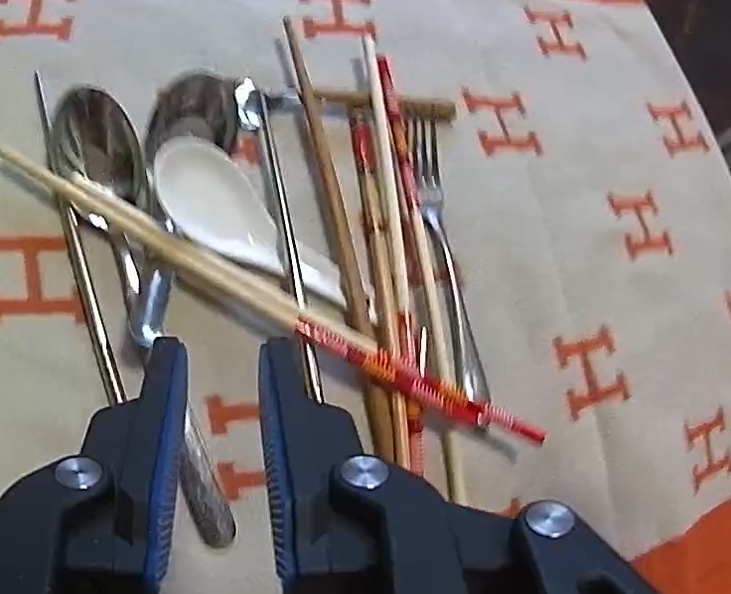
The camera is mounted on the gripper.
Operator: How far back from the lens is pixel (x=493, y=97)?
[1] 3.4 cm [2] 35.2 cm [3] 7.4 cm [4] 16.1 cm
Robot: 2
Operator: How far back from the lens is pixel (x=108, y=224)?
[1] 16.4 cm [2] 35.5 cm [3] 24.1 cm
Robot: 3
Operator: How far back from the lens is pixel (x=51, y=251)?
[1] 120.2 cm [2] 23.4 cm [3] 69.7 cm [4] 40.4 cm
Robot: 2
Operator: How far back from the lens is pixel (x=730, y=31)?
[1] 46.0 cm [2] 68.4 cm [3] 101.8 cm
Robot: 2
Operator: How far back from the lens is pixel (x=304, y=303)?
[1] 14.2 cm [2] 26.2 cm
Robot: 2
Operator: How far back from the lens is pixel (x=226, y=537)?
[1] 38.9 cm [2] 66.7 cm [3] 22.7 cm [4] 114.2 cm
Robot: 3
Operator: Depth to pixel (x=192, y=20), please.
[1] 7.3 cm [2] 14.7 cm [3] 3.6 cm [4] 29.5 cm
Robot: 4
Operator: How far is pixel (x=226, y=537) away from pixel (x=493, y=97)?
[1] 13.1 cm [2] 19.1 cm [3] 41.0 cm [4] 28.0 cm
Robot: 4
